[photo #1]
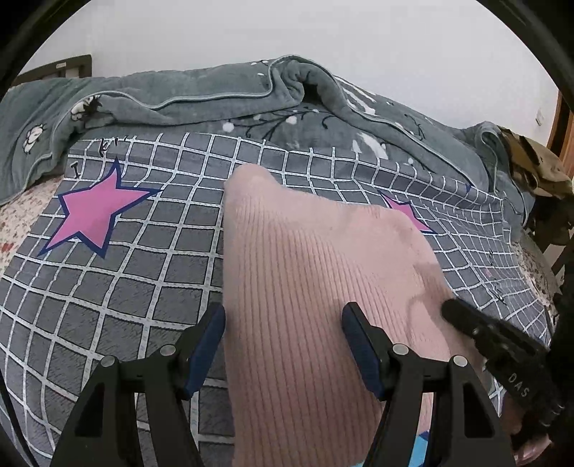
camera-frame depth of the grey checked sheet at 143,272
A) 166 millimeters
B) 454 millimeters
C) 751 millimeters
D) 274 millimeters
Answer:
A) 166 millimeters
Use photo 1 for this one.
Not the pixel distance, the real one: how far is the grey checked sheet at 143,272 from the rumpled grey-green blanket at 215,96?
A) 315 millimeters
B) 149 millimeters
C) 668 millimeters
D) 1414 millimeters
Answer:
A) 315 millimeters
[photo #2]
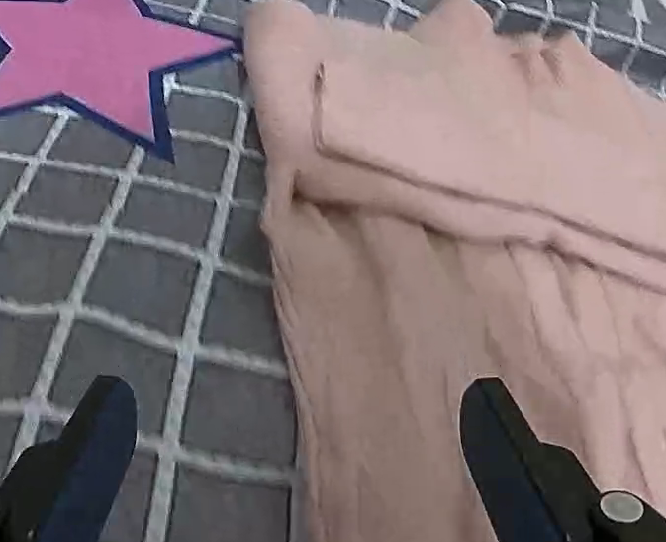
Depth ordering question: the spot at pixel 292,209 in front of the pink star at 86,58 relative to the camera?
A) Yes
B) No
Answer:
A) Yes
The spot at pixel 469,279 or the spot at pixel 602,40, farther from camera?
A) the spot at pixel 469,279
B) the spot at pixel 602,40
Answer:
B) the spot at pixel 602,40
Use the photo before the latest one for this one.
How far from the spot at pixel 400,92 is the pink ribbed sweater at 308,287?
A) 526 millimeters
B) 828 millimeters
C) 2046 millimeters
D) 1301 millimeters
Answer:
B) 828 millimeters
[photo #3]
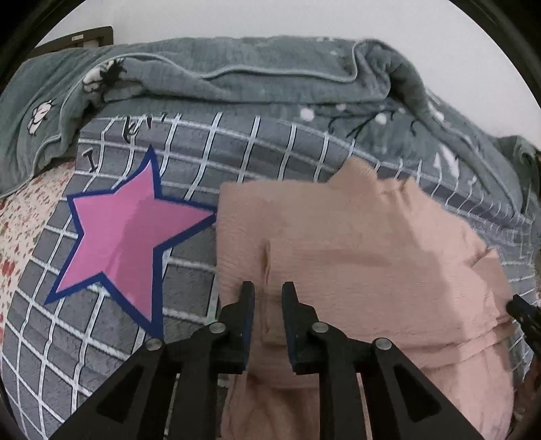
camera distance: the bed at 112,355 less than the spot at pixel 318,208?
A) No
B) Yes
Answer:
B) Yes
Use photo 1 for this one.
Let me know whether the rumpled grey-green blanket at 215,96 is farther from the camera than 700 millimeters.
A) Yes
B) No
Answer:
B) No
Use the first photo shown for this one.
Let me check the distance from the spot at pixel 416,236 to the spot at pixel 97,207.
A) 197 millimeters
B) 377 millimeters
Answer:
B) 377 millimeters
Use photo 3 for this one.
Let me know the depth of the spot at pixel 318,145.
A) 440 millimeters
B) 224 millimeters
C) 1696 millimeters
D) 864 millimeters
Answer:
B) 224 millimeters
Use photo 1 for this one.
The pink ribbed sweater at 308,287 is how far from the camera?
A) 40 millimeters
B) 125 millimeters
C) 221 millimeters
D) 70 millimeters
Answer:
B) 125 millimeters
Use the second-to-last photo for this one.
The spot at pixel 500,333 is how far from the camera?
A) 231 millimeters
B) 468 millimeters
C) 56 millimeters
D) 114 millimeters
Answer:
A) 231 millimeters
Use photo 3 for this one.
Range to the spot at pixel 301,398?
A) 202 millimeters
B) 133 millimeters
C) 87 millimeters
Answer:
C) 87 millimeters
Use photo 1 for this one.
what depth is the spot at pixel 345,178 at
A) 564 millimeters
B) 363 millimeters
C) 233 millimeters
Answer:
B) 363 millimeters
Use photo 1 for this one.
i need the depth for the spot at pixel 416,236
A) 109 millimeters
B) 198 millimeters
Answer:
B) 198 millimeters
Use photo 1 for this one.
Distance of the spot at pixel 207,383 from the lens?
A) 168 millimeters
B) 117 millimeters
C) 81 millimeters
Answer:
B) 117 millimeters
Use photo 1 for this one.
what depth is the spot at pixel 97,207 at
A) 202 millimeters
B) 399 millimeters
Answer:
A) 202 millimeters
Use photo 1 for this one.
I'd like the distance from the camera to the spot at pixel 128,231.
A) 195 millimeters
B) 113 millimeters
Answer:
A) 195 millimeters
